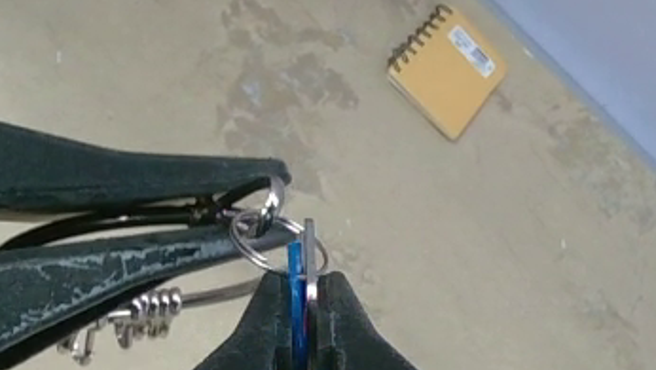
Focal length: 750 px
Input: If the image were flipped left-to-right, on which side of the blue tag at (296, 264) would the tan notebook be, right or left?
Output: left
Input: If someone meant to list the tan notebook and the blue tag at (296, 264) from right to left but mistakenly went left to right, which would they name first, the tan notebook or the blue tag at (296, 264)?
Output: the blue tag
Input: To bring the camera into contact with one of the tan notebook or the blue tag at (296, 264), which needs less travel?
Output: the blue tag
